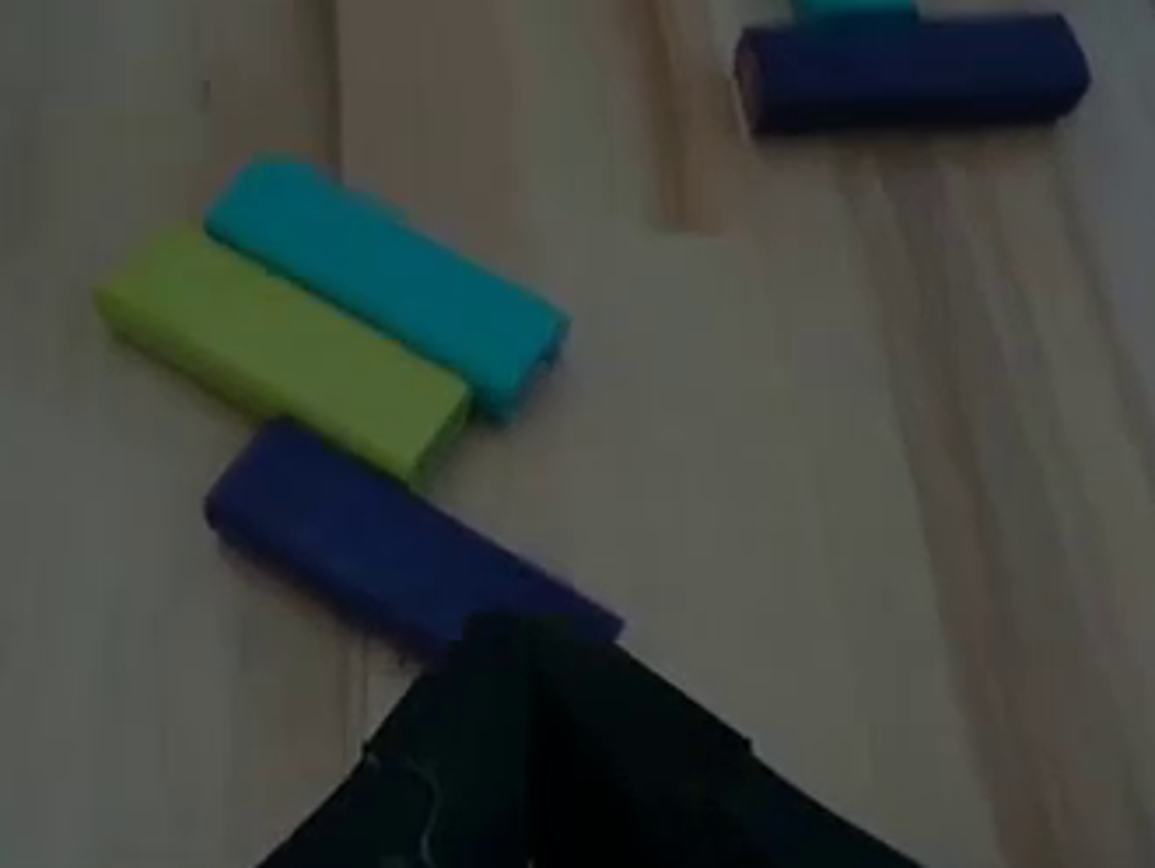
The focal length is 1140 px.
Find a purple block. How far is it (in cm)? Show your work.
Position in the image: (400, 551)
Opposite edges: (372, 634), (444, 514)
Size in pixels = sqrt((444 - 372)**2 + (634 - 514)**2) = 140 px
Actual size ~ 2.5 cm
Depth = focal length * actual size / size in pixels = 1140 * 2.5 / 140 = 20.4 cm
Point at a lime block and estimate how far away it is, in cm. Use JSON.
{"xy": [285, 355], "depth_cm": 22.3}
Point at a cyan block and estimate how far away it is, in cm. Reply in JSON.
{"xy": [390, 278], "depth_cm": 23.1}
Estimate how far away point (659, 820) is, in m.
0.07
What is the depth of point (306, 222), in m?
0.24
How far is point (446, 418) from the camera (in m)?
0.22
